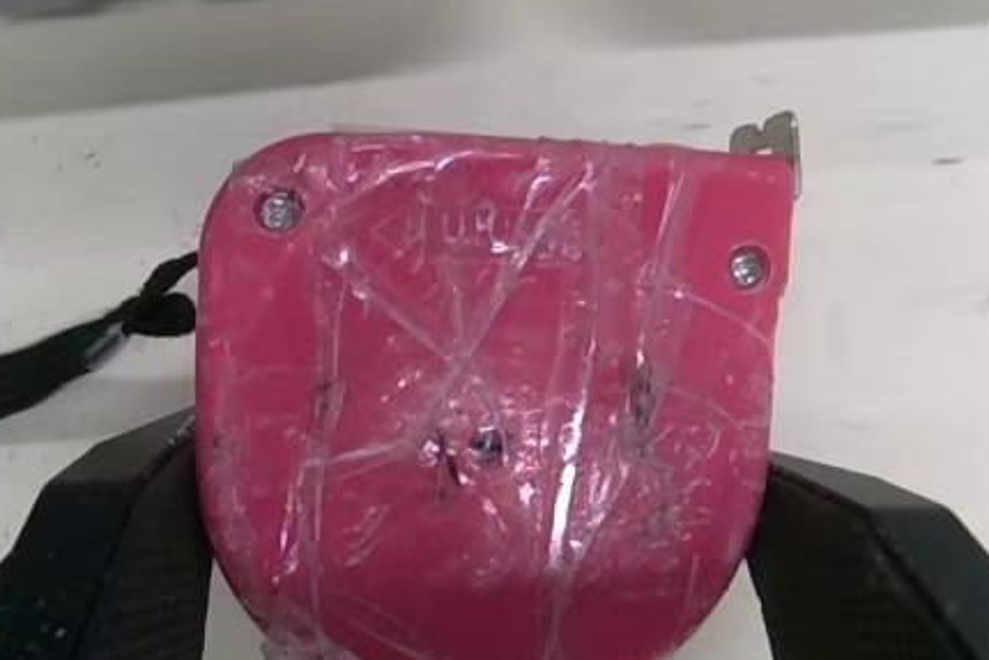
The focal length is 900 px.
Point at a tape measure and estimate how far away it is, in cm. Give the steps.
Location: (486, 415)
Edges: (199, 411), (769, 440)
Size in the image = sqrt((769 - 199)^2 + (440 - 411)^2) = 571 px
True size ≈ 5.5 cm
Depth = focal length * true size / size in the image = 900 * 5.5 / 571 = 8.7 cm
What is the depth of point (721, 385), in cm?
8.7
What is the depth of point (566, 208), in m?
0.086
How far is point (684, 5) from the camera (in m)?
0.120
